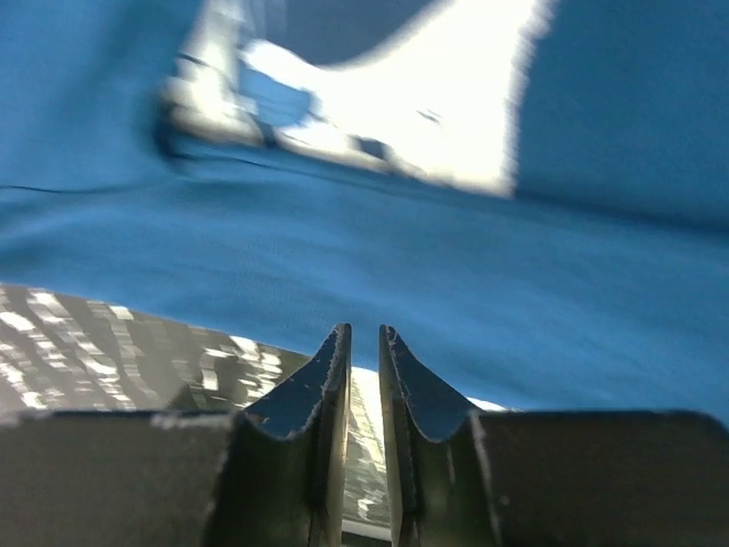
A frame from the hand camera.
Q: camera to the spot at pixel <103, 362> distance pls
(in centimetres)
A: 32.1cm
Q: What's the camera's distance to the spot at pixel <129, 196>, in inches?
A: 8.3in
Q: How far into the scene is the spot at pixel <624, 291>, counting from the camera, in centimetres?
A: 15.1cm
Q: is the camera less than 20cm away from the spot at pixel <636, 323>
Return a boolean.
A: true
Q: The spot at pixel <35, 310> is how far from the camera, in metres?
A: 0.315m
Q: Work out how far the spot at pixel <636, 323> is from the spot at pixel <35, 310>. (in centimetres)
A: 36.9cm
